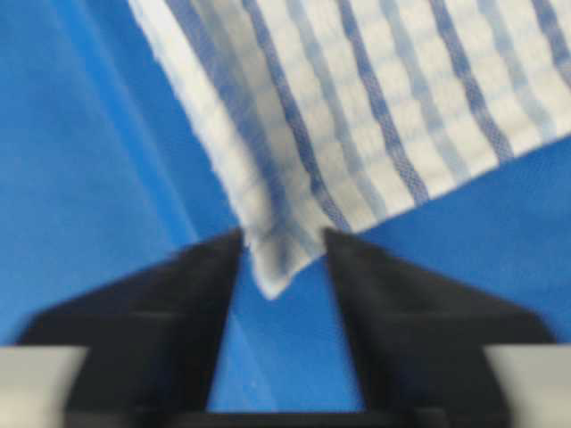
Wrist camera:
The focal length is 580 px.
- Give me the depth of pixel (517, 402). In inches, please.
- Estimated at 3.0 inches.
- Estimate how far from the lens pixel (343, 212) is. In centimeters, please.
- That's 18.9 centimeters.
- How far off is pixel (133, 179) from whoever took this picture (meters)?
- It's roughly 0.207 meters from the lens.
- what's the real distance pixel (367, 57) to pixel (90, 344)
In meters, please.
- Estimated: 0.136 meters.
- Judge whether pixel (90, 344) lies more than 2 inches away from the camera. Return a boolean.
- True
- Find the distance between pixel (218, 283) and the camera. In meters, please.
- It's roughly 0.123 meters from the lens.
